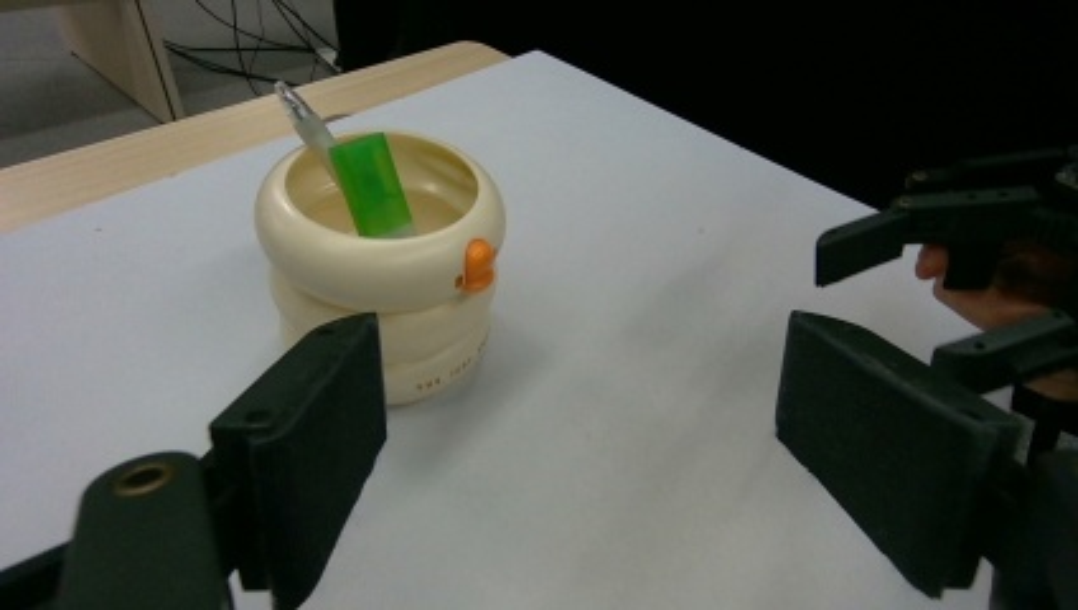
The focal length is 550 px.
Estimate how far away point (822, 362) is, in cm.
8.6
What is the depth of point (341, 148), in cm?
22.5
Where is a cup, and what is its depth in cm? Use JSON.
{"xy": [382, 273], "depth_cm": 20.2}
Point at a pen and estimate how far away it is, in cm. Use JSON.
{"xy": [308, 125], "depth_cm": 22.5}
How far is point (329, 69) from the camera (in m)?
1.835
